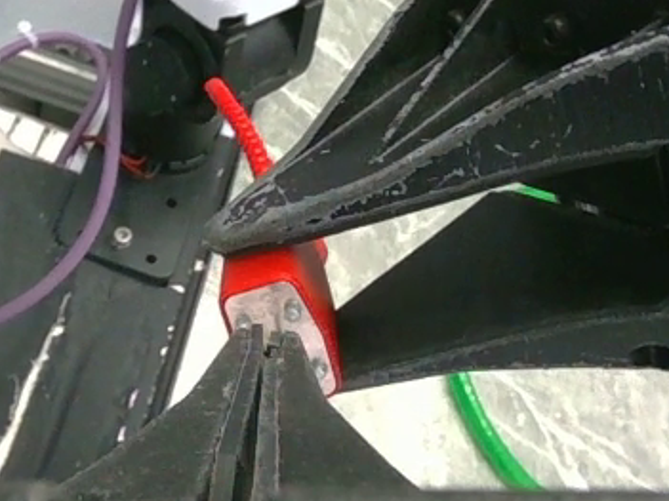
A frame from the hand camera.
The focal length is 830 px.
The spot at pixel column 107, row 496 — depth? Maybe 2.9 in.
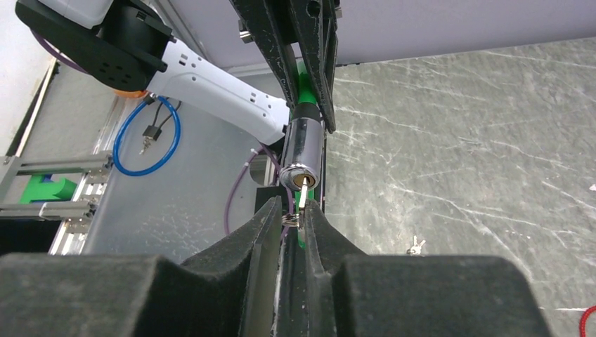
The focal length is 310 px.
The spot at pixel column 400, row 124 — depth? Maybe 24.0 in.
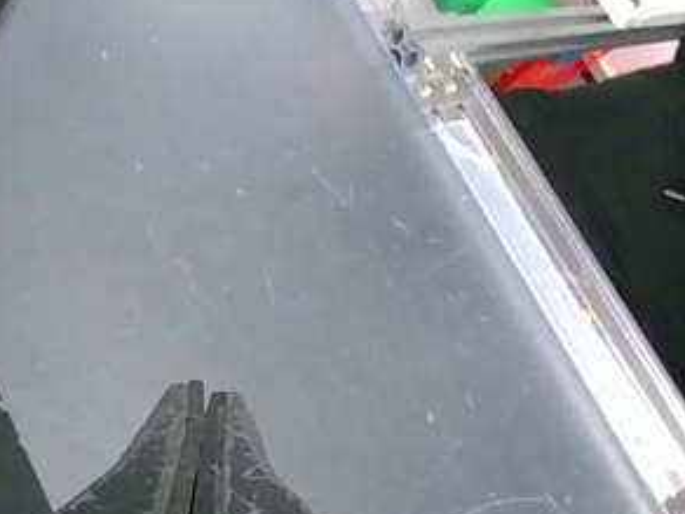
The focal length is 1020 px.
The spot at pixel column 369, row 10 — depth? Maybe 30.8 in.
